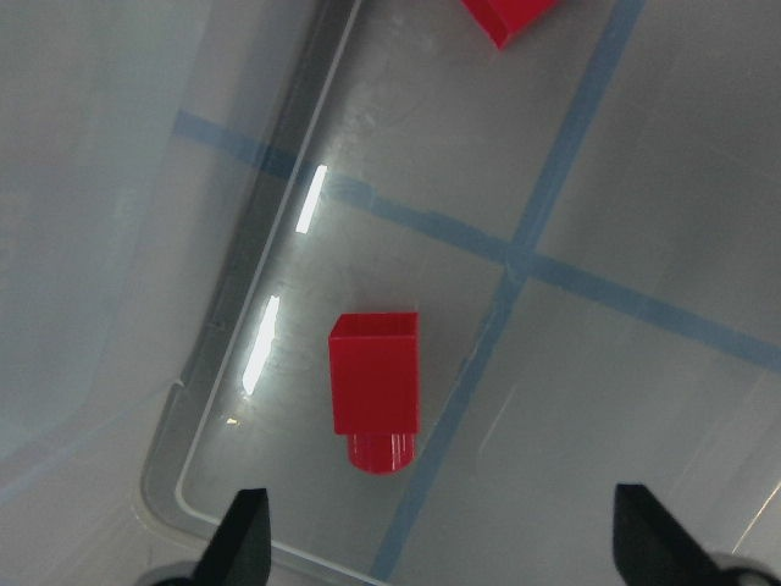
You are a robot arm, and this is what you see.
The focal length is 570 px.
### What gripper opening do I need for the red block at (372, 347)?
0.030 metres

### How far into the scene is the red block at (372, 347), counting from the camera?
a: 0.109 metres
b: 0.192 metres
c: 0.338 metres
d: 0.594 metres
b

### The red block at (372, 347), length end to end?
a: 0.028 metres
b: 0.058 metres
b

